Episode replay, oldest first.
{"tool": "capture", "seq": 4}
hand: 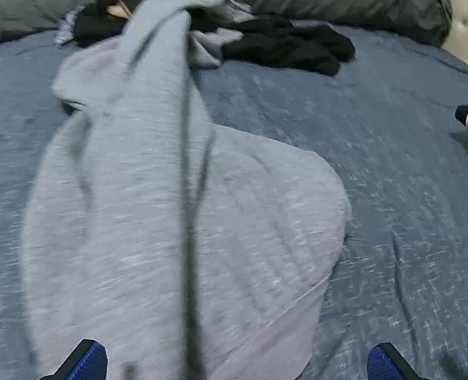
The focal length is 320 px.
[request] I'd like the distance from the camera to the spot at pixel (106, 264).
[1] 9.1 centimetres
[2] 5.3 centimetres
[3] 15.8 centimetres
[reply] [3]
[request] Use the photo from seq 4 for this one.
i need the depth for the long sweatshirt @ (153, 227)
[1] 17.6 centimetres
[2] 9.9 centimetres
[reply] [1]
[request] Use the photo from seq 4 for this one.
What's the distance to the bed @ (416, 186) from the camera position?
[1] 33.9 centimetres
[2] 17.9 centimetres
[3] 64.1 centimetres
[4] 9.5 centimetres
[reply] [1]
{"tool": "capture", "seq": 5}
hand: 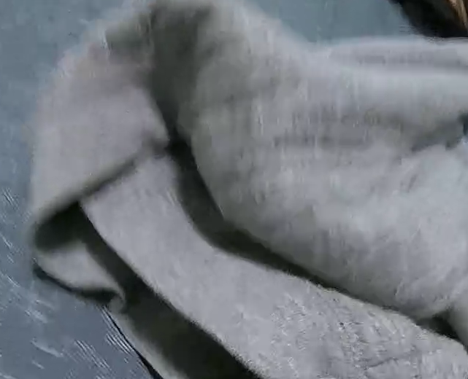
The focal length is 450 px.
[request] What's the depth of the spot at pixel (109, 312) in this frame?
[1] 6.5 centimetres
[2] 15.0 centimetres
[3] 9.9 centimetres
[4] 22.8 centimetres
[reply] [2]
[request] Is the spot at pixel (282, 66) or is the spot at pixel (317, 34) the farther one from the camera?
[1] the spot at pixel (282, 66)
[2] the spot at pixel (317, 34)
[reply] [2]
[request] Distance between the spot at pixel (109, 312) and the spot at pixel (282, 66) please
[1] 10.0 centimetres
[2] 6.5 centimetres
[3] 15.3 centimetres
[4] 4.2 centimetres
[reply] [1]
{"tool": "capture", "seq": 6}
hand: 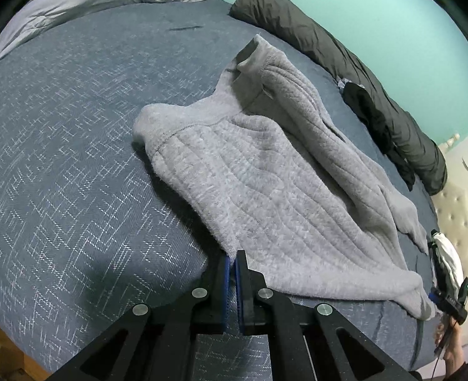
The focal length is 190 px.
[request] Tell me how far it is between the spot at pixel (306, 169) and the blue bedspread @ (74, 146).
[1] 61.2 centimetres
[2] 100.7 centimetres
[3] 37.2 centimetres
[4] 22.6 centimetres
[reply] [4]
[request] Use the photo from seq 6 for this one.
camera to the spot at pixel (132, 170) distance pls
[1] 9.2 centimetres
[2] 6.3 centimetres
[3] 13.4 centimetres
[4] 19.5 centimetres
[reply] [3]
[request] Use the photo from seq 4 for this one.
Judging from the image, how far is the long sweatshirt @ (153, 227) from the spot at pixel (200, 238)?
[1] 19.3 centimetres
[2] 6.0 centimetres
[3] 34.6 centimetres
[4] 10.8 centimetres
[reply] [2]
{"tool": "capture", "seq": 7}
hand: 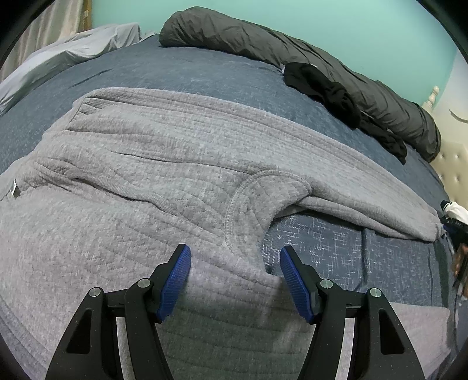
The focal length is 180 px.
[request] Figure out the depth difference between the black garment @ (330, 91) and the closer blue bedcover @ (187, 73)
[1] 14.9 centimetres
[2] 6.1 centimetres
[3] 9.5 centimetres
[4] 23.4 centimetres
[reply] [2]
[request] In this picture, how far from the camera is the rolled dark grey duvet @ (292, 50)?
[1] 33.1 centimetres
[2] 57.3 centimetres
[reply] [2]
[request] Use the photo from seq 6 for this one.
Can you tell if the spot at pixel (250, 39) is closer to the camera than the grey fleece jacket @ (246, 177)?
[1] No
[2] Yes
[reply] [1]
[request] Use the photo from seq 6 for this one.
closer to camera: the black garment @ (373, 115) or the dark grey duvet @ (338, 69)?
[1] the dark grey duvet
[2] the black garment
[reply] [2]
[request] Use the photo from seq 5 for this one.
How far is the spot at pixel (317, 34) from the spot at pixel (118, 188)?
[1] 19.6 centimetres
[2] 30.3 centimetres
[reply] [2]
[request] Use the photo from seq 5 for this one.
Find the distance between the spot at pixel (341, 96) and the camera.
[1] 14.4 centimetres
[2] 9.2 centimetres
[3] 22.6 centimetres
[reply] [1]
